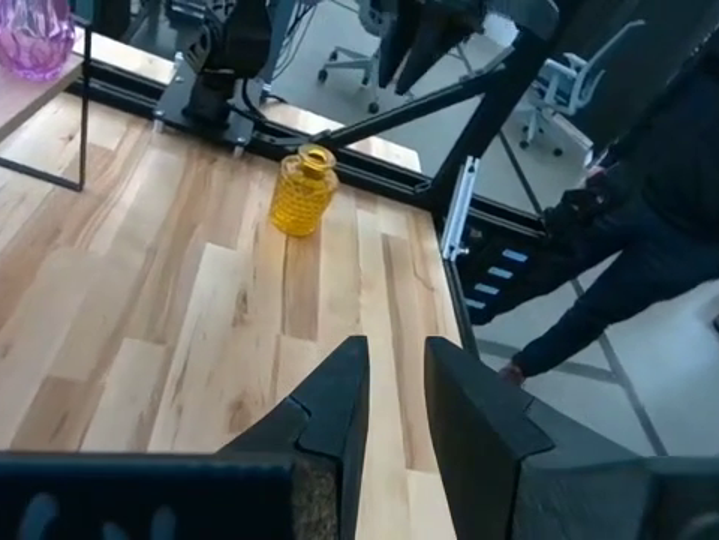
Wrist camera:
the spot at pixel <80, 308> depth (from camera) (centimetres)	42.1
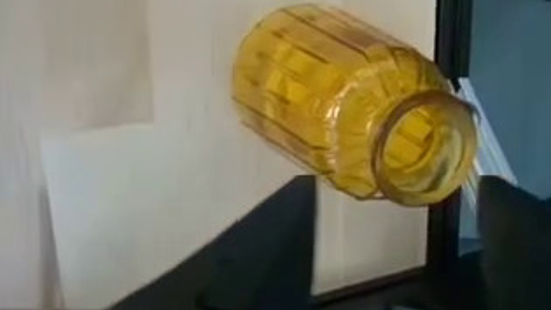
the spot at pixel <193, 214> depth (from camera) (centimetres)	26.9
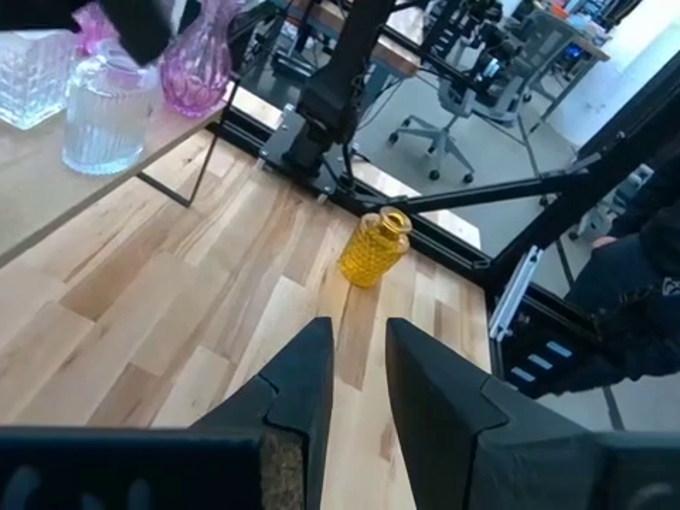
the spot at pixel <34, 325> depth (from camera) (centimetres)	37.3
